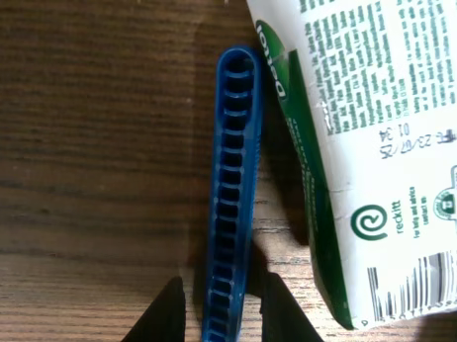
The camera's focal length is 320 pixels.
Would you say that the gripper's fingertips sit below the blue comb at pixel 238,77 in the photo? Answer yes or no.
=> yes
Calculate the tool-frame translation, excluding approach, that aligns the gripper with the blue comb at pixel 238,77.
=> 0.7 cm to the right and 6.0 cm up
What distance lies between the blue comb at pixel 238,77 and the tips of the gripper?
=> 6.2 cm
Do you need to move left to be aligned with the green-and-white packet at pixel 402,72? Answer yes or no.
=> no
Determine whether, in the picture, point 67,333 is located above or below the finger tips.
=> below
